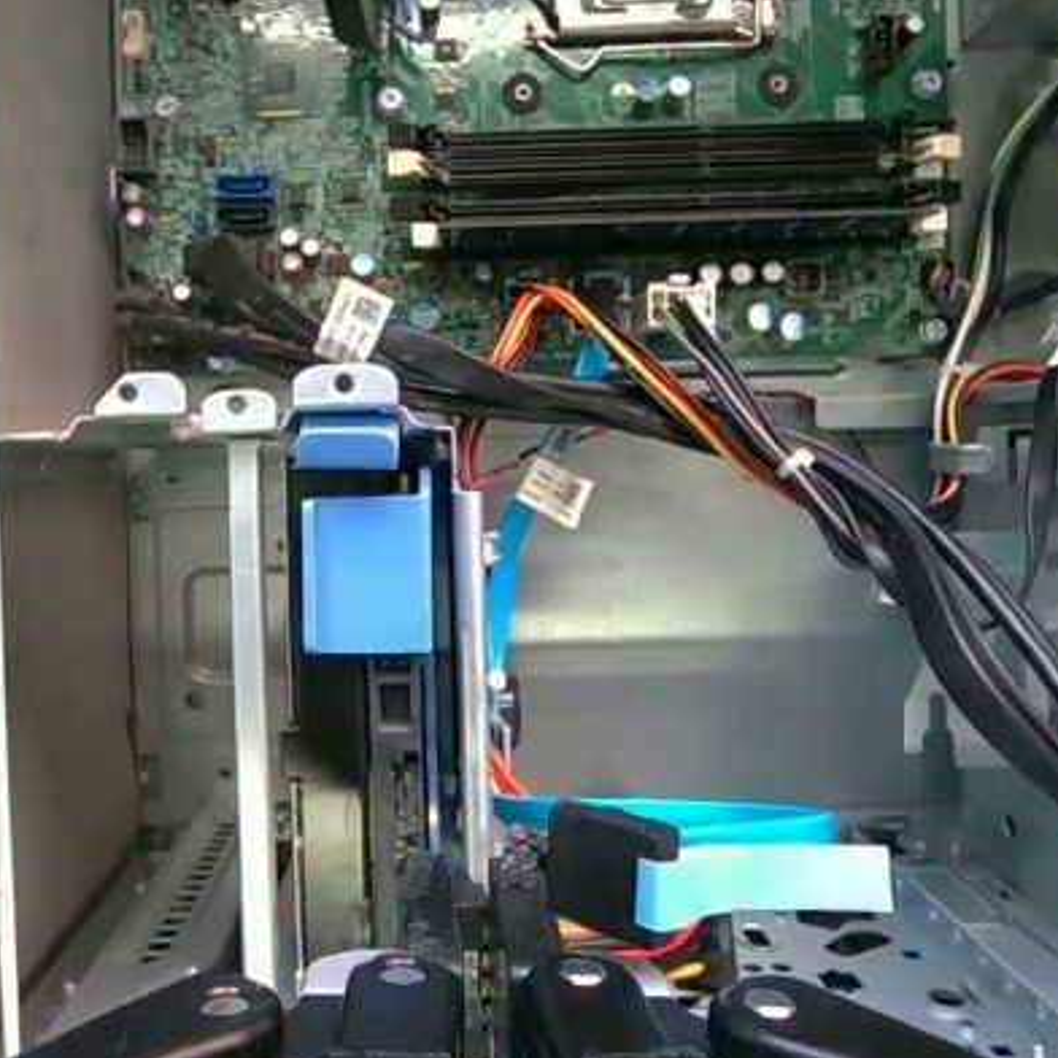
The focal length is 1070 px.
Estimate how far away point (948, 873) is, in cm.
31.2
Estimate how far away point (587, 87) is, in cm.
31.4
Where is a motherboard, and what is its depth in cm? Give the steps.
Position in the image: (465, 63)
Edge pixels: (117, 94), (948, 94)
Apparent size = 948 − 117 = 831 px
Real size ≈ 24.6 cm
Depth = focal length × real size / apparent size = 1070 × 24.6 / 831 = 31.7 cm
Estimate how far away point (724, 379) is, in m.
0.267
